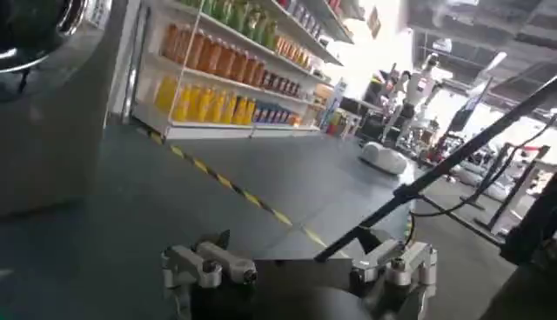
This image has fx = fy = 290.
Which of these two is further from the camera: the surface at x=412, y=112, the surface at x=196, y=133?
the surface at x=412, y=112
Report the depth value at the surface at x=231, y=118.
approx. 2.40 m
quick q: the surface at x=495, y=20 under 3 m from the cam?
no
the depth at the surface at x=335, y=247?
approx. 0.75 m
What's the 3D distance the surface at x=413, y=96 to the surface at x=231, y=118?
approx. 2.35 m
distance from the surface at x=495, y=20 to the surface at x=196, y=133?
approx. 6.39 m
